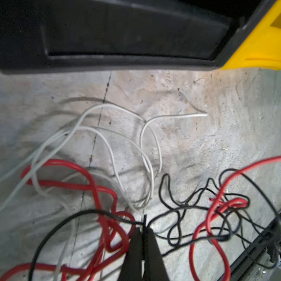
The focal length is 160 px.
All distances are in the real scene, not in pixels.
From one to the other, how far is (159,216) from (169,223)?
20 millimetres

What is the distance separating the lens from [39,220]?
0.288 ft

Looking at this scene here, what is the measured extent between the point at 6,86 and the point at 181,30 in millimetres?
84

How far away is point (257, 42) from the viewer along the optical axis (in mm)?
108

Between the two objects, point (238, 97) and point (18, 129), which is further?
point (238, 97)

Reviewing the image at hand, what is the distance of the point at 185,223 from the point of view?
0.518 ft

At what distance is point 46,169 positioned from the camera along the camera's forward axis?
87mm

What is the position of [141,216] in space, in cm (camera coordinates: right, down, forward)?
(0.0, 5.7, 12.6)

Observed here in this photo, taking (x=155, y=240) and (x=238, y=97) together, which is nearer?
(x=155, y=240)

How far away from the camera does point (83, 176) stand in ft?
0.320

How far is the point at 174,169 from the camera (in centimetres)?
14.0

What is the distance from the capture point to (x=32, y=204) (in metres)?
0.085

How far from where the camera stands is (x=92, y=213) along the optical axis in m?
0.104

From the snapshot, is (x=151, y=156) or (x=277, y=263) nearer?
(x=151, y=156)

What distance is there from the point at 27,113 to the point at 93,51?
4.7 centimetres

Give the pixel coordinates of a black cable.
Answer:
[89,210]

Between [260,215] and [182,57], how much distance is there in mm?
302

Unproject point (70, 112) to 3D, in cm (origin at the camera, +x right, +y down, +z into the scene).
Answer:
(-3.9, -1.5, 9.0)
